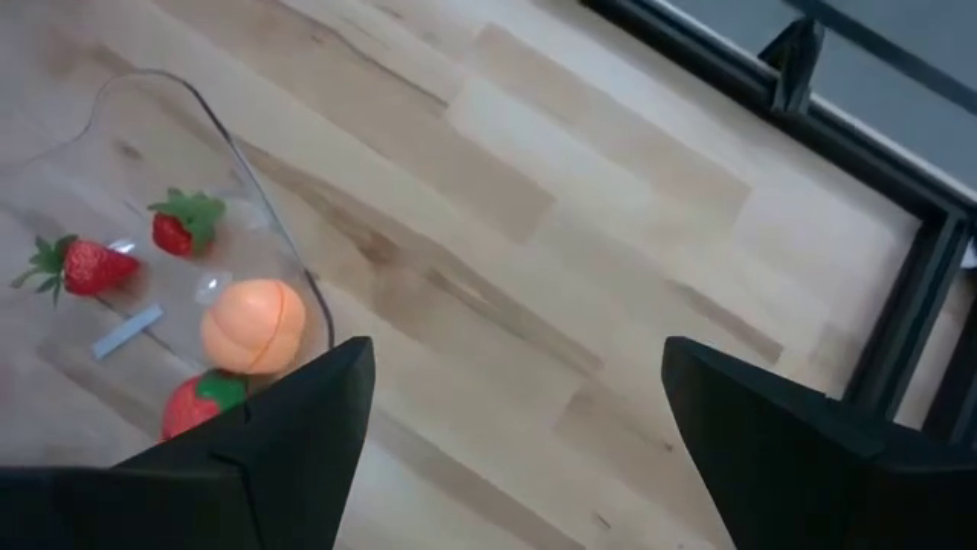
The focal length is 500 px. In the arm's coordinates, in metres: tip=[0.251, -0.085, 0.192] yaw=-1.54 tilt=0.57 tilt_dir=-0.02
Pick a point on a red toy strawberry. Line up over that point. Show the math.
Red toy strawberry: at (188, 214)
Going straight down, the gripper lands at: (493, 373)
Error right in the image ≈ -0.177 m
Error up in the image ≈ 0.089 m
Image right, in the arm's axes = (cos(yaw), sin(yaw)) = (cos(-1.54), sin(-1.54)) = (0.031, -1.000)
Image up, in the arm's axes = (-sin(yaw), cos(yaw)) = (1.000, 0.031)
Move = error right × image right + error up × image up = -0.177 × (0.031, -1.000) + 0.089 × (1.000, 0.031) = (0.084, 0.180) m
Target = tip + move = (0.251, -0.085) + (0.084, 0.180) = (0.335, 0.095) m
Distance to move = √(0.084² + 0.180²) = 0.199 m
Lined up before moving (within 0.02 m)? 0.199 ≥ 0.02, so no
